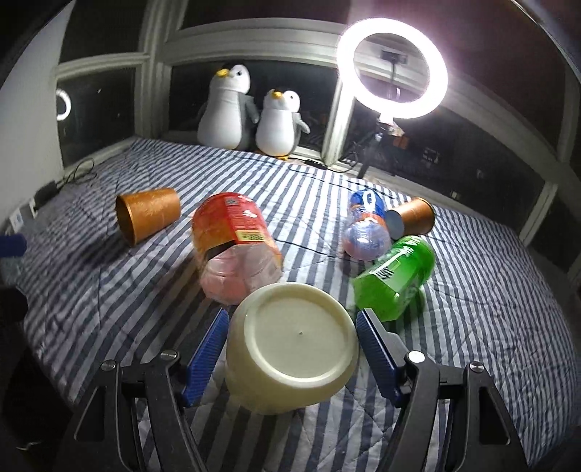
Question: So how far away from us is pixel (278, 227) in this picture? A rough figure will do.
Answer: Roughly 340 millimetres.

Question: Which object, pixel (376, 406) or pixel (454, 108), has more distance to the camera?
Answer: Pixel (454, 108).

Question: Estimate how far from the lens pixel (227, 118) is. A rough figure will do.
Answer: Roughly 541 millimetres.

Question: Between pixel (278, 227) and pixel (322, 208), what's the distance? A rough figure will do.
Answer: Roughly 112 millimetres.

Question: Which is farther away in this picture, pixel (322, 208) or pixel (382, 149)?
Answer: Pixel (382, 149).

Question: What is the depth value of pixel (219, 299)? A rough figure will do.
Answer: Roughly 204 millimetres.

